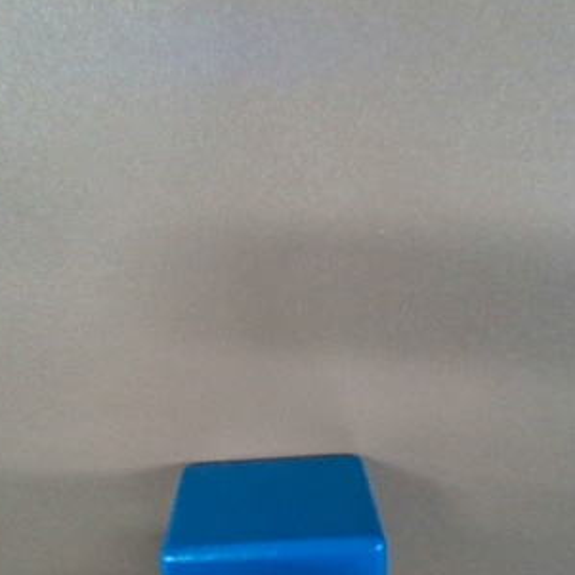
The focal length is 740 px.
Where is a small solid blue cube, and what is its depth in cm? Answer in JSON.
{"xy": [266, 533], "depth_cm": 16.4}
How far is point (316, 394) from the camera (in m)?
0.196
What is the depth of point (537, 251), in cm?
18.8
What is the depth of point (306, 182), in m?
0.180
